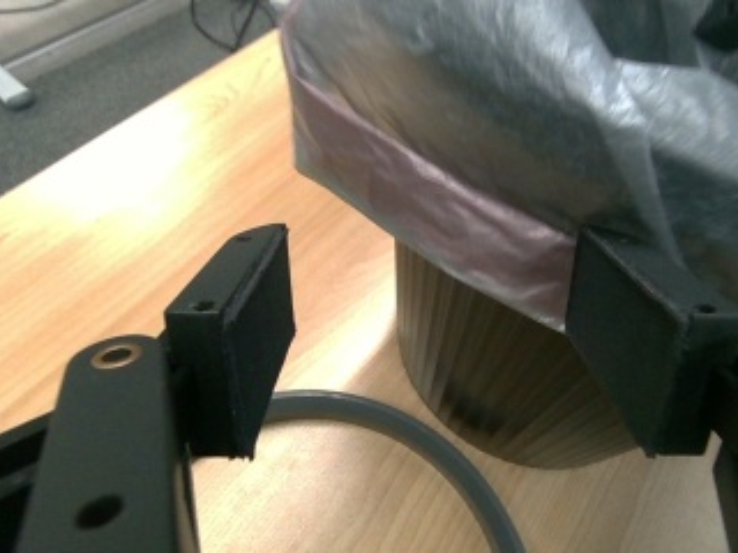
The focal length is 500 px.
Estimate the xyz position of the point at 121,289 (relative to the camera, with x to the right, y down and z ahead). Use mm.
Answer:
(-180, 9, 377)

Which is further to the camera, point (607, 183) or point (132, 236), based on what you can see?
point (132, 236)

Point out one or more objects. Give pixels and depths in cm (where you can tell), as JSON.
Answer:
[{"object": "bin wall", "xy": [492, 355], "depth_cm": 21.1}, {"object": "ring", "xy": [423, 443]}]

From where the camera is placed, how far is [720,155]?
3.87 inches

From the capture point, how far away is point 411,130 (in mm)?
138

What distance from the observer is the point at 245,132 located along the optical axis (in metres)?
0.466

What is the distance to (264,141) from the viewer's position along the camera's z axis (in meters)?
0.460

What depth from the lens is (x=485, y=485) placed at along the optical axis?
0.953 feet

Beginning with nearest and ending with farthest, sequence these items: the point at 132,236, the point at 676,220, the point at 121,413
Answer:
the point at 121,413
the point at 676,220
the point at 132,236

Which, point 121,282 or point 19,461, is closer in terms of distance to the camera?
point 19,461

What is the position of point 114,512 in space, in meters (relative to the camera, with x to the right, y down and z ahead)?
(-0.027, 0.025, 0.054)

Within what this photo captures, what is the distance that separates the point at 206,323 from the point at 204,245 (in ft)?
1.107

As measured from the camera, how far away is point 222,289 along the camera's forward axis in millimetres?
85

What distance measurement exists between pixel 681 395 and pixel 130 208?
427 millimetres

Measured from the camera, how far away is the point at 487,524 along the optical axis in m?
0.285

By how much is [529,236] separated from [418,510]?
229 millimetres

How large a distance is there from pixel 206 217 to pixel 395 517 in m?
0.267

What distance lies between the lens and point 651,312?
0.078 m
